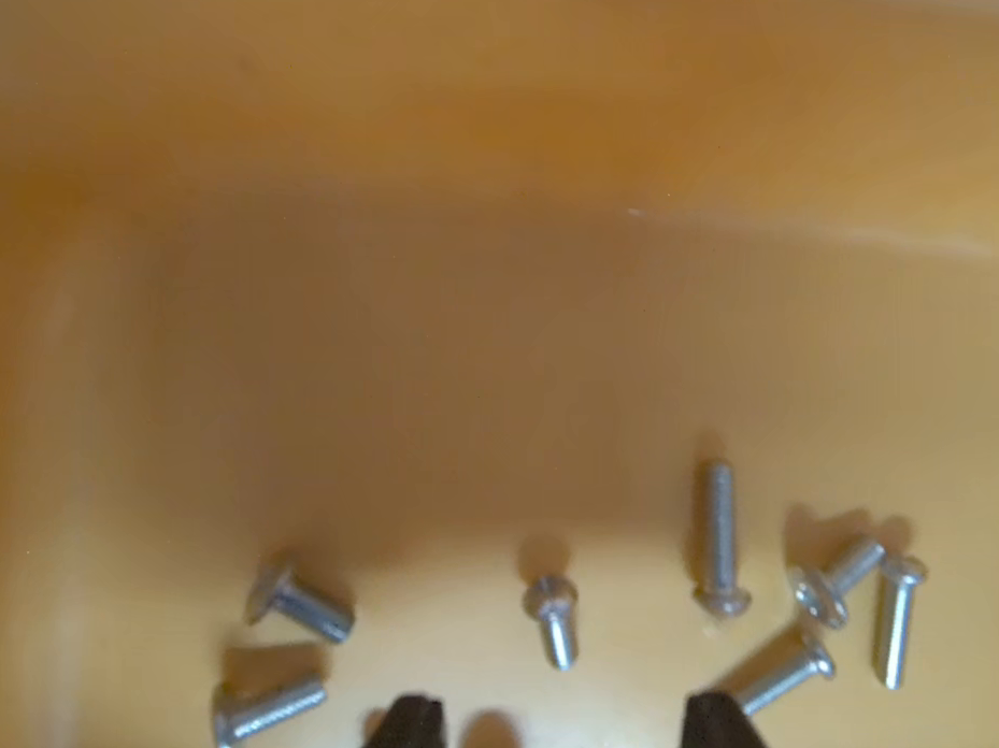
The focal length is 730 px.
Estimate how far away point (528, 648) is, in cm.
12.1
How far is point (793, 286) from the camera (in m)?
0.124
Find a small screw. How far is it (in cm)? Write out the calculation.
Location: (719, 594)
Edges: (702, 466), (725, 618)
Size in the image = √((725 − 702)² + (618 − 466)²) = 154 px
True size ≈ 2.5 cm
Distance from the camera = focal length × true size ÷ size in the image = 730 × 2.5 ÷ 154 = 11.9 cm
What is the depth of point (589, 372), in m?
0.119
